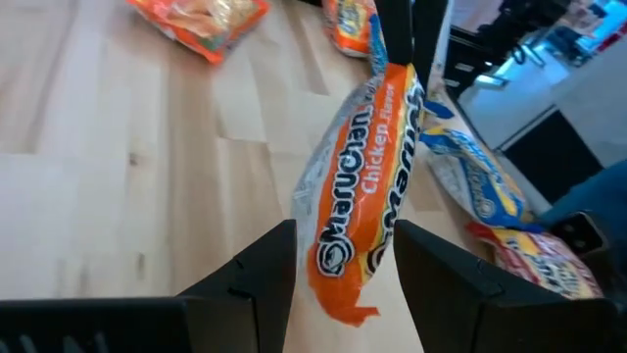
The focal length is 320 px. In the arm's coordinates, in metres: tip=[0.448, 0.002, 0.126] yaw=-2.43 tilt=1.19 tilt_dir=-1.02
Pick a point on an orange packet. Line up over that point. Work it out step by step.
Orange packet: at (364, 186)
Going straight down, the gripper lands at: (344, 237)
Offset right in the image ≈ 0.004 m
Offset up in the image ≈ 0.015 m
Image right, in the arm's axes = (cos(yaw), sin(yaw)) = (cos(-2.43), sin(-2.43)) = (-0.757, -0.653)
Image up, in the arm's axes = (-sin(yaw), cos(yaw)) = (0.653, -0.757)
Move = offset right * image right + offset up * image up = 0.004 * (-0.757, -0.653) + 0.015 * (0.653, -0.757) = (0.007, -0.014) m
Goal = tip + move = (0.448, 0.002) + (0.007, -0.014) = (0.455, -0.012) m
Distance to move = sqrt(0.007^2 + (-0.014)^2) = 0.016 m
Already lined up (within 0.02 m)? 0.016 < 0.02, so yes
